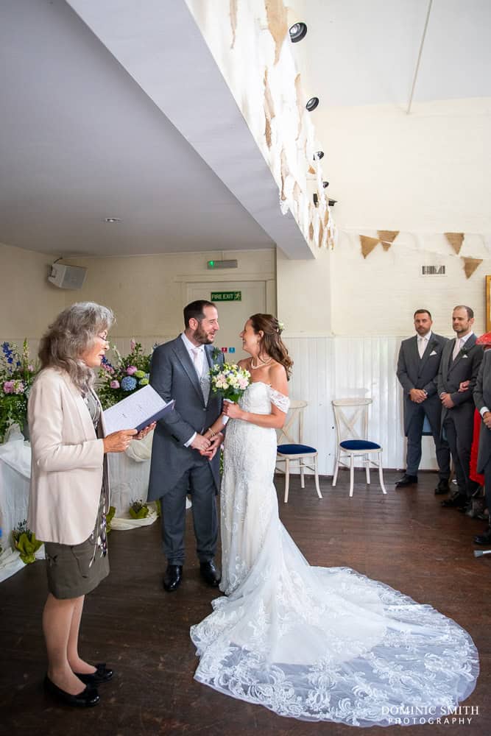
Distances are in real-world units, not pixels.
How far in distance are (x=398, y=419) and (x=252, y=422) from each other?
12.9 feet

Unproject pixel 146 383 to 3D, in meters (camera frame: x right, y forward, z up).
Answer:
(-0.86, 4.58, -0.13)

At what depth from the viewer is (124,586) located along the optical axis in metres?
3.51

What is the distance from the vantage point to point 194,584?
3516 millimetres

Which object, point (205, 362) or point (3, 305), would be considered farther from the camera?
point (3, 305)

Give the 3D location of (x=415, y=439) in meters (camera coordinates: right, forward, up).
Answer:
(1.99, 6.16, -0.83)

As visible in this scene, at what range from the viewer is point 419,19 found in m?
5.34

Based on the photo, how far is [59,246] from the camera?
695cm

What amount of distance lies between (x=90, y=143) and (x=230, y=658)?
311 cm

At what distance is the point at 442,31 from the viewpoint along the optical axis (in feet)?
18.2

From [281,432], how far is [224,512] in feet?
11.3

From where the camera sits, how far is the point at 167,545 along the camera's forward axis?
11.6ft

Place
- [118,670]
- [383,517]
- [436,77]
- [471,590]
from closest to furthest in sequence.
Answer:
[118,670]
[471,590]
[383,517]
[436,77]

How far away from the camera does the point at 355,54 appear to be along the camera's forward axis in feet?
19.6

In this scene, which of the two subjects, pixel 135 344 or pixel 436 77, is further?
pixel 436 77

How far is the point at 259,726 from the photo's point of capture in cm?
219

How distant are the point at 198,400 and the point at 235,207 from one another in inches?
92.0

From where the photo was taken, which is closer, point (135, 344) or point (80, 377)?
point (80, 377)

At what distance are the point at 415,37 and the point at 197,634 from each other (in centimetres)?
605

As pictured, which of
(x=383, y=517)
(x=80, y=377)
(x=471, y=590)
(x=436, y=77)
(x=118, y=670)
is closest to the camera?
(x=80, y=377)

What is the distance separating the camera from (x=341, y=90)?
6.49 m

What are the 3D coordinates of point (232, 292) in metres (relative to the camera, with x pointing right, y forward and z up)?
(-0.18, 7.35, 1.05)

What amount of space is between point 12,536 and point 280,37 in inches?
142
